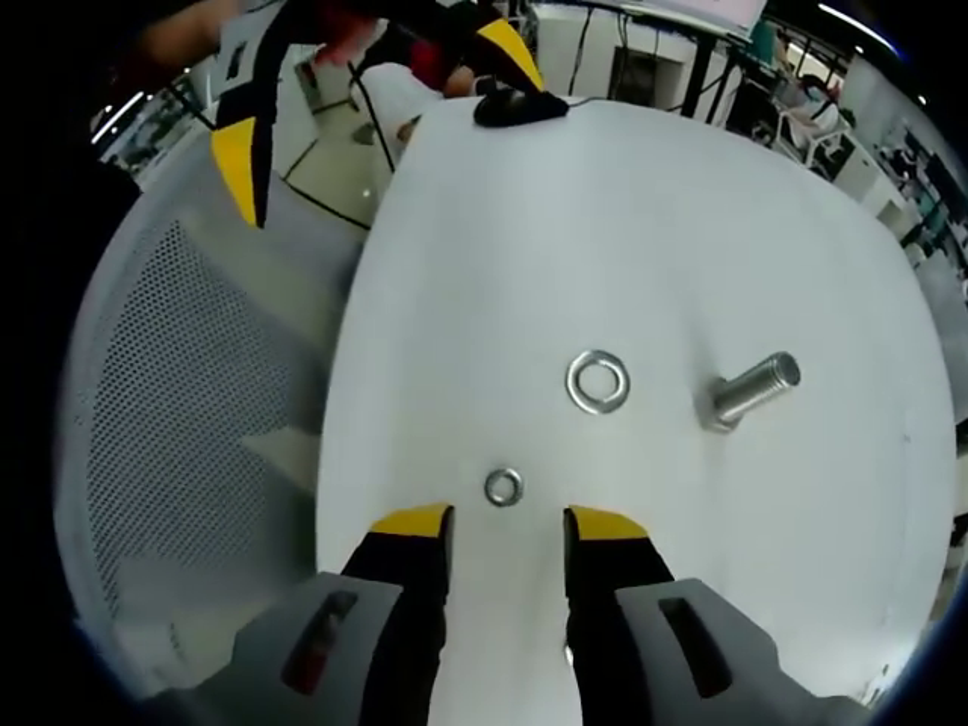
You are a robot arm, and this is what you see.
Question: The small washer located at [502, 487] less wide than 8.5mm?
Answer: No.

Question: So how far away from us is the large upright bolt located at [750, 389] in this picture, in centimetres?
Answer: Roughly 11.2cm.

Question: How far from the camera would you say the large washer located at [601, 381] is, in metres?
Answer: Roughly 0.163m.

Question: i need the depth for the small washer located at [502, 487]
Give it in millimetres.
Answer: Roughly 147mm.

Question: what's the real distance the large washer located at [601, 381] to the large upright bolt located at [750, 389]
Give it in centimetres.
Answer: Roughly 7.9cm.

